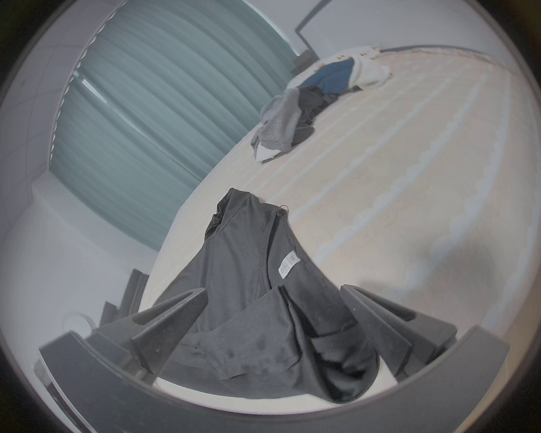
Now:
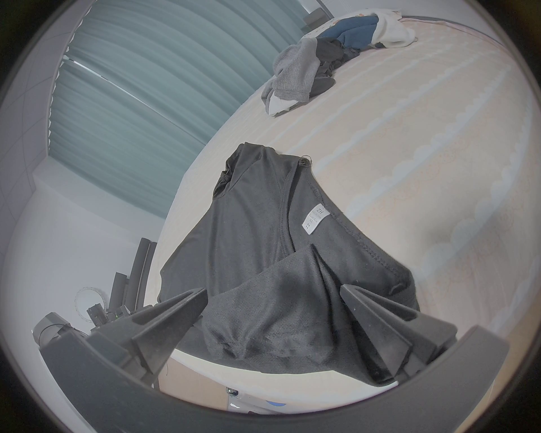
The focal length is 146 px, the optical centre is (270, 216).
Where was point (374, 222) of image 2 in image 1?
[336, 267]
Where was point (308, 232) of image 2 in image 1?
[283, 277]
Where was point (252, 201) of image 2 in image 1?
[238, 246]
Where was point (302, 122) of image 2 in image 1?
[283, 171]
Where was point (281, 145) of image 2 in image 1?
[264, 193]
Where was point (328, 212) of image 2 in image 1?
[298, 259]
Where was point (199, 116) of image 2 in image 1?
[196, 153]
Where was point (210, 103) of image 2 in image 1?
[206, 141]
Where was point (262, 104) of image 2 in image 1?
[251, 149]
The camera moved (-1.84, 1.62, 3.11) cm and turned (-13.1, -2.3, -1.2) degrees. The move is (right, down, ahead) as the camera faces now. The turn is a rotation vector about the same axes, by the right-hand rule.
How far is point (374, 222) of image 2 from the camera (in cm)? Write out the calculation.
Match in image 1: (336, 267)
Lens distortion: too large to triangulate
Depth by eye ≈ 10.9 cm
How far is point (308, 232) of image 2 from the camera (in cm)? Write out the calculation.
Match in image 1: (283, 277)
Lens distortion: small
With the camera's turn undone = (283, 277) rotated by (13.1, 2.3, 1.2) degrees = (287, 241)
Shift in x = 287 − 308 = -21 px
Pixels from centre = 287 − 270 = 17 px
Depth = (focal length × move right − pixels from centre × move ahead) ÷ shift = (146 × (-1.84) − 17 × 3.11) ÷ (-21) = (-268.64 − 52.87) ÷ (-21) = -321.51 ÷ (-21) = 15.3 cm
